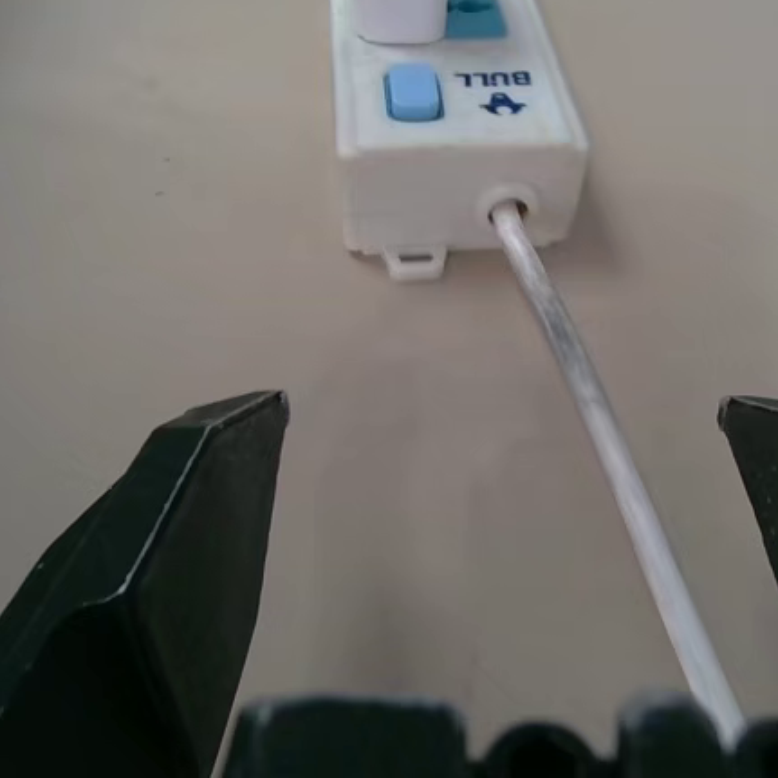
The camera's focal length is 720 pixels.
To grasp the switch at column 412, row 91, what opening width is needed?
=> 0.014m
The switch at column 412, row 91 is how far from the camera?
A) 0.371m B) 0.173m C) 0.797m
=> B) 0.173m
